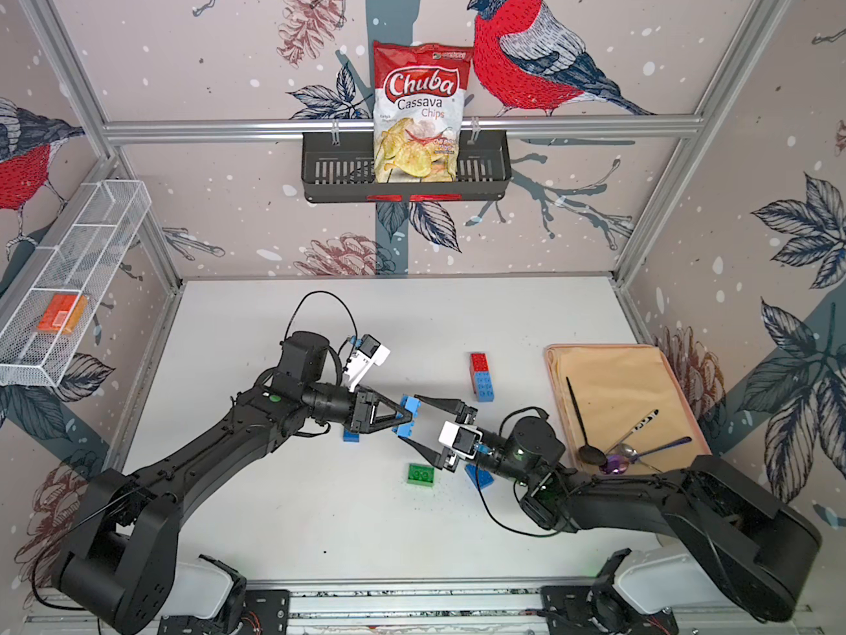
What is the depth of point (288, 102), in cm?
93.7
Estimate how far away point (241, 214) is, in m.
1.137
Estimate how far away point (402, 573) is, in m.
0.798
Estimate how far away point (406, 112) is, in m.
0.870
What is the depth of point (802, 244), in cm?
74.8
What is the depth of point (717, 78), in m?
0.881
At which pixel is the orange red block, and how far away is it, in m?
(61, 314), 0.725 m
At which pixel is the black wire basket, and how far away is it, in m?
(337, 166), 0.963 m
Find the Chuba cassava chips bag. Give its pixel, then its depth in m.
(420, 89), 0.863 m
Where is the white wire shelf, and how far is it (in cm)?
(63, 282), 79.9 cm
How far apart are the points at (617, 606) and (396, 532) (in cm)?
35.1
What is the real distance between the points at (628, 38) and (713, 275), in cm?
48.3
